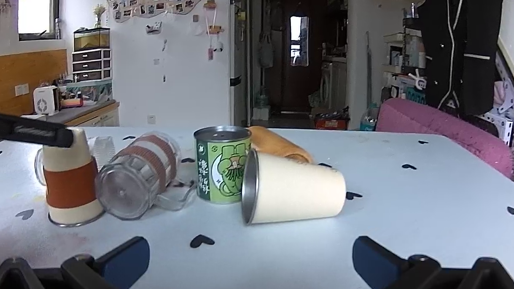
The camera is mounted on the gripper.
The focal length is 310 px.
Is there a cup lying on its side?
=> Yes, a cream cup is lying on its side.
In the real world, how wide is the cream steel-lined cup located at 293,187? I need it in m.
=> 0.063 m
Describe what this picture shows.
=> Several cups and a green tin are grouped together in a home, with dark gripper parts visible at the edges of the view.
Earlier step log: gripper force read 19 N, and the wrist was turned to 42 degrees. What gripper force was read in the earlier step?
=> The gripper force was 19 N.
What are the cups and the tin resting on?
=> They are on a pale table surface decorated with small dark hearts.
